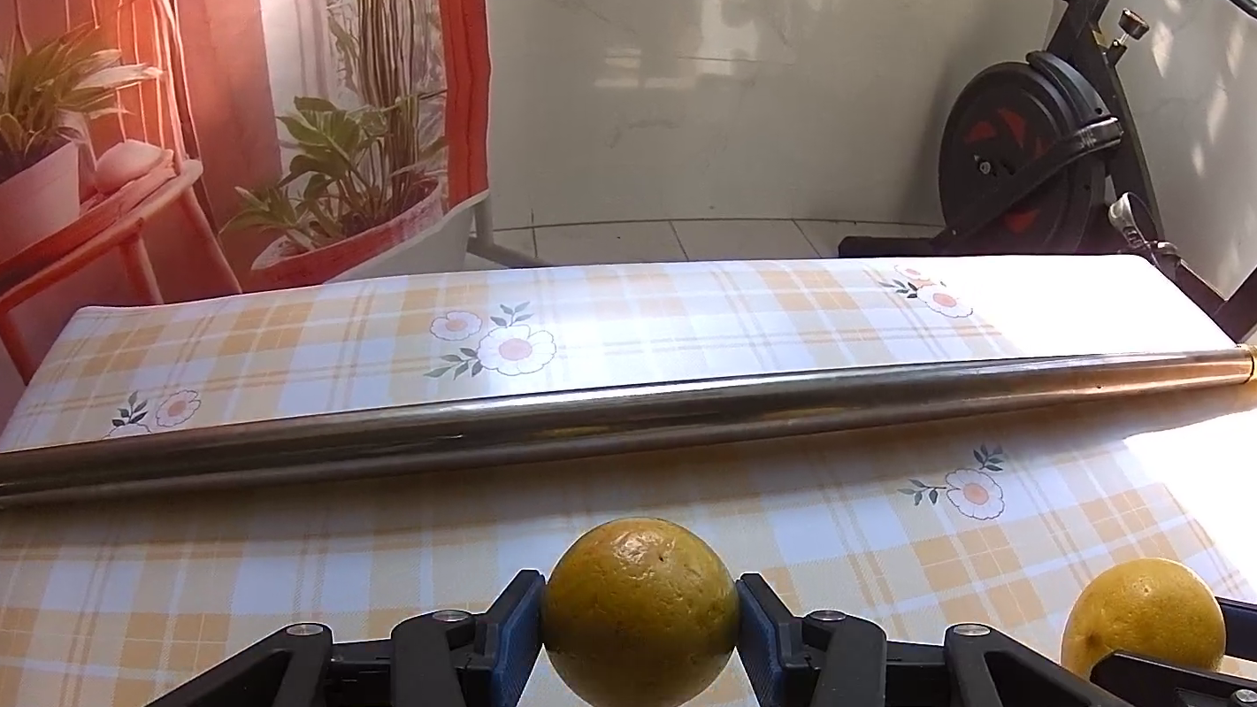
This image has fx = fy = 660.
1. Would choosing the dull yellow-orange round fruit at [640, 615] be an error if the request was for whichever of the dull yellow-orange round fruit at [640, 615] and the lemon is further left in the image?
no
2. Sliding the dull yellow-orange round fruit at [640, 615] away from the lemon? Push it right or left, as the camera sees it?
left
